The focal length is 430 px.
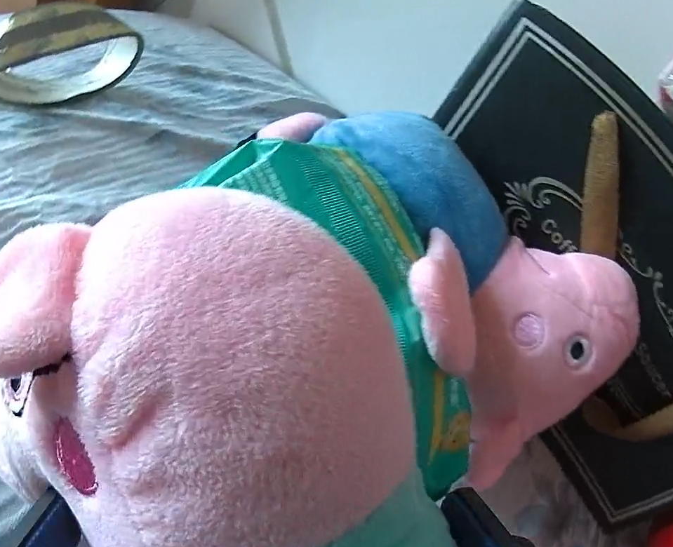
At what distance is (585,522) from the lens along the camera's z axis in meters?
0.22

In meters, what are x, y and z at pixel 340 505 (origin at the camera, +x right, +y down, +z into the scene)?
(0.001, 0.036, 0.060)

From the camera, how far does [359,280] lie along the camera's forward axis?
0.242 ft

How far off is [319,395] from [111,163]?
8.87 inches

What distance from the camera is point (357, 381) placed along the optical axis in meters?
0.07

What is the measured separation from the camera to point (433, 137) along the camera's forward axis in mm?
188

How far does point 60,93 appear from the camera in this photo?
9.60 inches

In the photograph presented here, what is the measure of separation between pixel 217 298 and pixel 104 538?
0.164 feet

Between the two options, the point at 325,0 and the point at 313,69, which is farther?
the point at 313,69

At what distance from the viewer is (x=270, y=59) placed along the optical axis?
17.36 inches

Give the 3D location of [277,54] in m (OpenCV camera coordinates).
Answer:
(-0.053, -0.246, 0.434)

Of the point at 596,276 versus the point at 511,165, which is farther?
the point at 511,165

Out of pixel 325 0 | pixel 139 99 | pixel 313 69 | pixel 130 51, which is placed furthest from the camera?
pixel 313 69

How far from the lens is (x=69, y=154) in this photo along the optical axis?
0.22 metres

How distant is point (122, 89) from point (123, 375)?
0.30m

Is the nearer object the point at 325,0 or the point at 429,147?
the point at 429,147

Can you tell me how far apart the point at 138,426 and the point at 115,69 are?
298 mm

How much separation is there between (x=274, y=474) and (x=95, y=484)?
0.03 m

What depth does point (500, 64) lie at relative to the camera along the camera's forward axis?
0.627ft

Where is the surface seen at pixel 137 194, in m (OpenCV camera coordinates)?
(-0.104, -0.047, 0.215)

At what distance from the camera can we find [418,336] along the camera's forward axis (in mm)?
126

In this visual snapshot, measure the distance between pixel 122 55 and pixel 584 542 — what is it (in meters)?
0.45

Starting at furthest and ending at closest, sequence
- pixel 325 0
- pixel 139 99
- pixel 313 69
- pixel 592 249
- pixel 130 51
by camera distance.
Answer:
pixel 313 69 → pixel 325 0 → pixel 139 99 → pixel 130 51 → pixel 592 249
